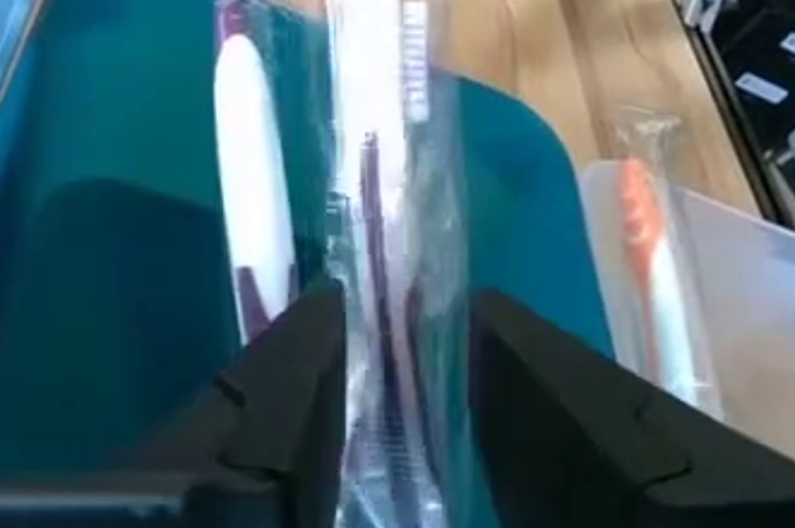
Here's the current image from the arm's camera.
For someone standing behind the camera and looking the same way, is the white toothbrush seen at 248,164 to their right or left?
left
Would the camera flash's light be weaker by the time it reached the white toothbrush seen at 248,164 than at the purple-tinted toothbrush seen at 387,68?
yes
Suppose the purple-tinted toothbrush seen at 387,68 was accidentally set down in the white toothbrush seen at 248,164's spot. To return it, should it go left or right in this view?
right
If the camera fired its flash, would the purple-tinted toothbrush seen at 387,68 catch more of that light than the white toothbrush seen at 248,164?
yes
